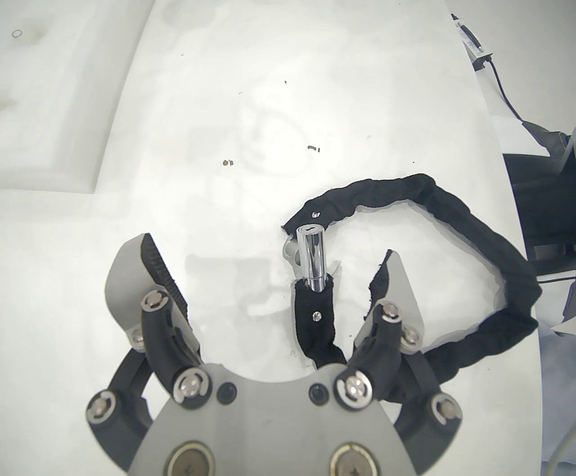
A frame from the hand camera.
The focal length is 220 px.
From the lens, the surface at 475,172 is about 20.8 cm away.
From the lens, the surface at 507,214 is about 20.2 cm away.
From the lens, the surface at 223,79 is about 20.9 cm away.
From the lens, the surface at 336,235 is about 18.9 cm away.
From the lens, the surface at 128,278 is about 8.7 cm away.
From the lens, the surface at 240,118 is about 20.3 cm away.
